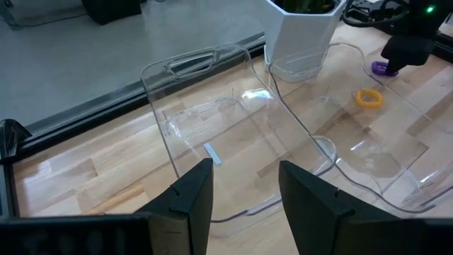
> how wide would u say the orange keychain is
5.3 centimeters.
